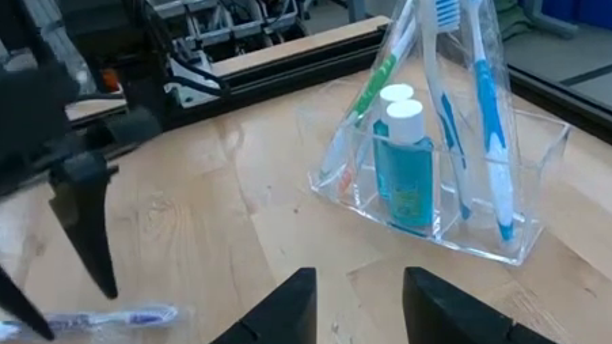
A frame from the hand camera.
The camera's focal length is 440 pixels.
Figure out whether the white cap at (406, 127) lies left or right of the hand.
Looks like right.

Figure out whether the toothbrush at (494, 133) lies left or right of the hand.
Looks like right.

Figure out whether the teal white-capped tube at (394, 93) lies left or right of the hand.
Looks like right.

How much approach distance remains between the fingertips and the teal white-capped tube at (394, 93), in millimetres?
Close to 201 millimetres.

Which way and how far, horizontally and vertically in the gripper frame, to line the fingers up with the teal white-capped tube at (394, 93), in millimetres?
It's 40 millimetres to the right and 25 millimetres up.

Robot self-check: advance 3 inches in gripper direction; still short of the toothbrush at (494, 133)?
yep

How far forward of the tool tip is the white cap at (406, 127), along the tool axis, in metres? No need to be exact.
0.18 metres ahead.

